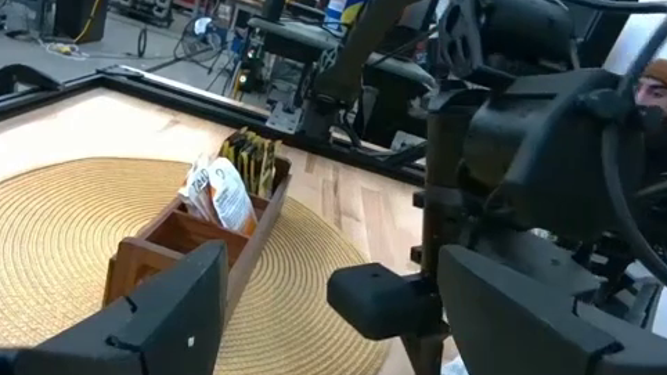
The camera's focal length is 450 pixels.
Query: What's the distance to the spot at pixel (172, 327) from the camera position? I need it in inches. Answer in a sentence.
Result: From the lens, the spot at pixel (172, 327) is about 2.6 inches away.
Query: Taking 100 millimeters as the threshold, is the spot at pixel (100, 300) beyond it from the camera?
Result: yep
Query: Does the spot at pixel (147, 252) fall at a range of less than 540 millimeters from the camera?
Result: yep
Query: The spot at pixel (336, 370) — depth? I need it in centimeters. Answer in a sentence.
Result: The z-distance from the camera to the spot at pixel (336, 370) is 33.4 centimeters.
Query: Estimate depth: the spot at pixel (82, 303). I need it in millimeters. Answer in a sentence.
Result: From where the picture was taken, the spot at pixel (82, 303) is about 298 millimeters away.
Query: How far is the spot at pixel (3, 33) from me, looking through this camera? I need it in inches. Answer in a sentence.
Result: Measured from the camera, the spot at pixel (3, 33) is 135.0 inches away.
